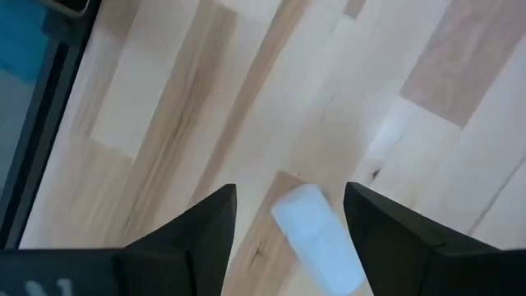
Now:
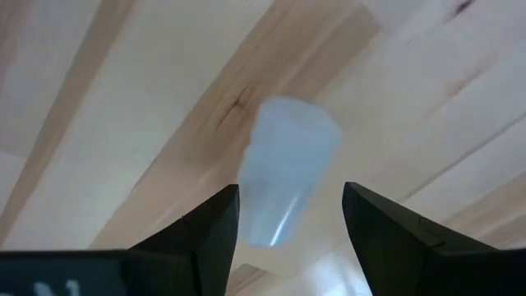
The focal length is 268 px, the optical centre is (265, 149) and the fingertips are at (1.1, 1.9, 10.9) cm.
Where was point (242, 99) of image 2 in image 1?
[261, 248]
